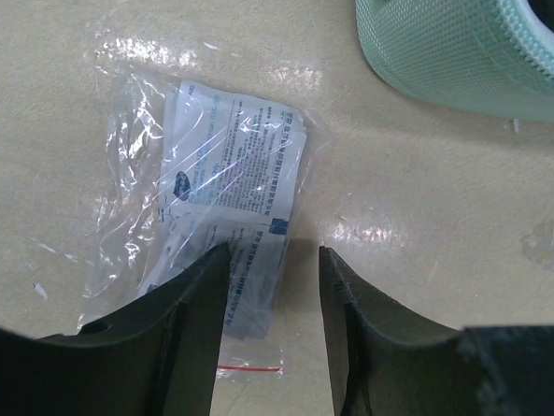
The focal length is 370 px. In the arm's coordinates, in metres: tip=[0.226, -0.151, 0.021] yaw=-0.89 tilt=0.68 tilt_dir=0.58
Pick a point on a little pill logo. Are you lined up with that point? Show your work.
Little pill logo: pixel (181, 191)
Going straight down, the gripper lands at: (272, 250)
Gap right in the picture ≈ -0.037 m
Gap up in the picture ≈ 0.026 m
Picture right, in the arm's axes = (cos(yaw), sin(yaw)) = (cos(-0.89), sin(-0.89)) = (0.629, -0.777)
Picture up, in the arm's axes = (-sin(yaw), cos(yaw)) = (0.777, 0.629)
Move = gap right · picture right + gap up · picture up = -0.037 · (0.629, -0.777) + 0.026 · (0.777, 0.629) = (-0.003, 0.045) m
Goal = tip + move = (0.226, -0.151) + (-0.003, 0.045) = (0.223, -0.106) m
Distance to move = √((-0.003)² + 0.045²) = 0.045 m
Lined up (within 0.02 m)? 0.045 ≥ 0.02, so no
